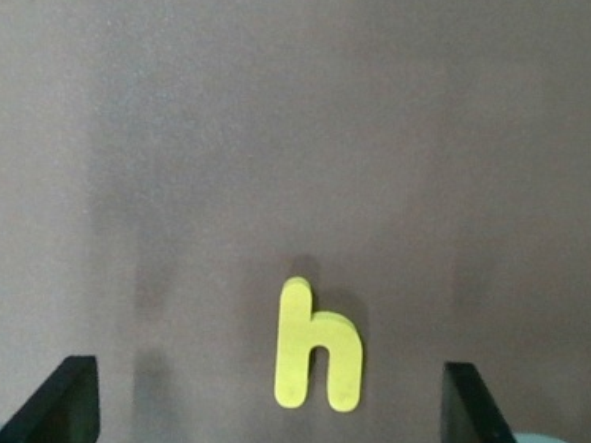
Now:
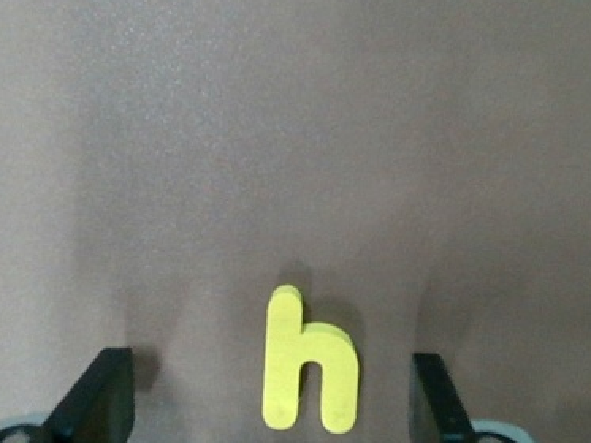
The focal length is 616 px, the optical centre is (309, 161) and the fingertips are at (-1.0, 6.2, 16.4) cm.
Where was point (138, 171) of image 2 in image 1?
[163, 172]
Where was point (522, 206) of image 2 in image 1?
[514, 209]
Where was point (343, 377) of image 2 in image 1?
[348, 360]
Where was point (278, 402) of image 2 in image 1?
[288, 383]
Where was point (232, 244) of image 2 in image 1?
[247, 239]
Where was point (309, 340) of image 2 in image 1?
[318, 327]
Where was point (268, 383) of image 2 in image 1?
[280, 366]
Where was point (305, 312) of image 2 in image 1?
[314, 301]
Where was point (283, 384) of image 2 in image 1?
[293, 366]
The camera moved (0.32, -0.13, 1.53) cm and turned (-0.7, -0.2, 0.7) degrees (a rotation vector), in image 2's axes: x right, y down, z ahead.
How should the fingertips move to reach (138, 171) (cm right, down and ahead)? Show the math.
Same point in image 1: (163, 172)
Lens distortion: small
With the camera's turn undone = (163, 172) rotated by (0.7, 0.2, -0.7) degrees = (165, 166)
Disparity in x = 165 - 138 = 27 px
Pixels from centre = 165 - 309 = -144 px
Depth = (focal length × move right - pixels from centre × move ahead) / disparity = (616 × 0.32 - (-144) × 1.53) / 27 = (197.12 - (-220.32)) / 27 = 417.44 / 27 = 15.5 cm
Right of the camera = (x - centre x) × depth / focal length = (138 - 309) × 15.5 / 616 = -4.3 cm
Down from the camera = (y - centre y) × depth / focal length = (171 - 161) × 15.5 / 616 = 0.3 cm
Offset = (right, down, depth) - fingertips = (-4.3, 0.3, 15.5) - (-1.0, 6.2, 16.4) = (-3.3, -5.9, -0.9) cm
Is that point where the fingertips would close? no
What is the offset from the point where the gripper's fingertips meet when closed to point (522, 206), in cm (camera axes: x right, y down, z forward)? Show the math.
Same point in image 1: (514, 209)
Lens distortion: small
With the camera's turn undone = (514, 209) rotated by (0.7, 0.2, -0.7) degrees = (517, 199)
Disparity in y = 199 - 206 = -7 px, too small to triangulate
Depth by eye ≈ 15.5 cm
Right of the camera = (x - centre x) × depth / focal length = (522 - 309) × 15.5 / 616 = 5.4 cm
Down from the camera = (y - centre y) × depth / focal length = (206 - 161) × 15.5 / 616 = 1.1 cm
Offset = (right, down, depth) - fingertips = (5.4, 1.1, 15.5) - (-1.0, 6.2, 16.4) = (6.4, -5.1, -0.9) cm
Is that point where the fingertips would close? no
